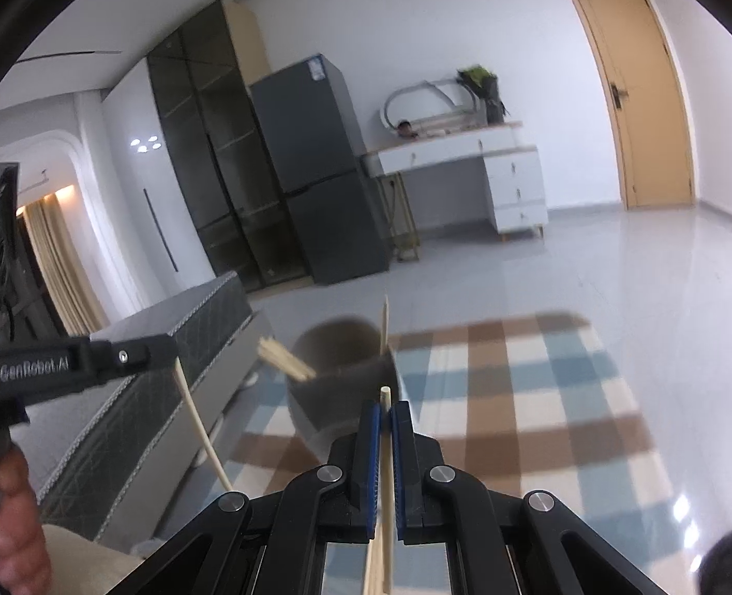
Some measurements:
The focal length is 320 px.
Is the gap between the camera and the point at (364, 569) smaller than 0.4 ft? Write 1 for yes and 0 for no.
0

Is the gap between the camera and the point at (218, 274) smaller than 4 ft? Write 1 for yes and 0 for no.
0

Is the gap between the camera and the point at (347, 79) smaller than 4 ft? Write 1 for yes and 0 for no.
0

Is the gap between the camera and the point at (320, 63) smaller than 10 ft? Write 1 for yes and 0 for no.
1

Is the gap between the camera and the point at (485, 199) smaller than 10 ft? Write 1 for yes and 0 for no.
1

Is the gap between the camera and the point at (535, 202) smaller than 7 ft? Write 1 for yes and 0 for no.
1

Distance from camera to the point at (333, 522): does it exceed 0.1 ft? Write 1 for yes and 0 for no.
1

